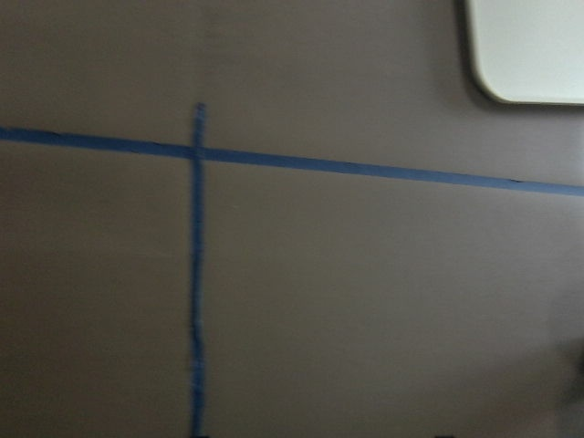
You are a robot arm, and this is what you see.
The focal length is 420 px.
the spot at <351, 387> z distance from camera ... 0.367m
range to the spot at <467, 370> ... 0.395m
less depth (the spot at <421, 338> vs the spot at <580, 30>) ... the spot at <421, 338>
range to the spot at <535, 26> ... 0.433m
